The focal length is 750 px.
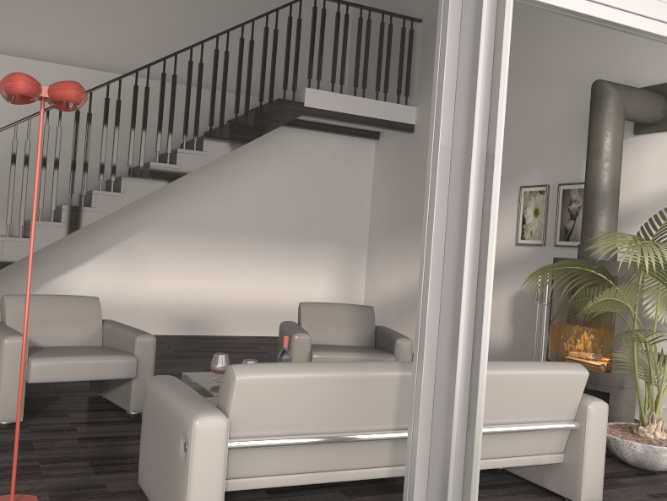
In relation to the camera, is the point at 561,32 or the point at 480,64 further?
the point at 561,32

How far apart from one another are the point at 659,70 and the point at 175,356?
5.11m

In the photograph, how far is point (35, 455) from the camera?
3916mm

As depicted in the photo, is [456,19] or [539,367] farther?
[539,367]

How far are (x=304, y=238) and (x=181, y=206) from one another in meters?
1.65

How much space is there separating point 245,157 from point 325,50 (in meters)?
2.52

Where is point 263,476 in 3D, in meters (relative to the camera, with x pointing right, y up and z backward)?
(-0.28, -0.91, -3.03)

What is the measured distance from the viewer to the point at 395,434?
10.4 feet

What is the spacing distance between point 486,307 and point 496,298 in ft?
16.6

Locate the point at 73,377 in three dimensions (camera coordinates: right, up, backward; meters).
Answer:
(-1.57, -0.76, -4.55)

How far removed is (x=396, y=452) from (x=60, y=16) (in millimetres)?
8000

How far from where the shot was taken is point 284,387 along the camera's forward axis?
292 centimetres

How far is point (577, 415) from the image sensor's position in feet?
12.0

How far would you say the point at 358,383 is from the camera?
3.06 meters

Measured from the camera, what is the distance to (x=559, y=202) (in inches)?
269

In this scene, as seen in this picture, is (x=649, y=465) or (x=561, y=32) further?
(x=561, y=32)

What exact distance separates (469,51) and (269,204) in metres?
6.97

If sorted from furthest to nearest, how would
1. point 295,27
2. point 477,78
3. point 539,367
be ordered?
point 295,27 → point 539,367 → point 477,78

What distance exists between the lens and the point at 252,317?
9.47m

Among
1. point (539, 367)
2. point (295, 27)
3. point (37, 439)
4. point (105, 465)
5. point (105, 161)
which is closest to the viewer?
point (539, 367)

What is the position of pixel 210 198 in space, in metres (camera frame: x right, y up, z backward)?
(-1.50, 0.64, -9.18)

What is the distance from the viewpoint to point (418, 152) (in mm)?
9136

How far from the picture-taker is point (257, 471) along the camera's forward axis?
3.00 meters
